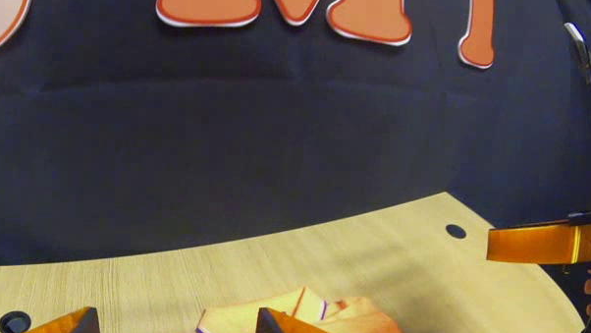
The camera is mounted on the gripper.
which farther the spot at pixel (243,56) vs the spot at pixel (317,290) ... The spot at pixel (317,290)
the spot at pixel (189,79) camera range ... 32.9 centimetres
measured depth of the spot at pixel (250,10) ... 32.0 centimetres
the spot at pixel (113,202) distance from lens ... 35.8 centimetres
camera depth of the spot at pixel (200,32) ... 30.9 centimetres
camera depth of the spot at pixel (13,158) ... 25.5 centimetres
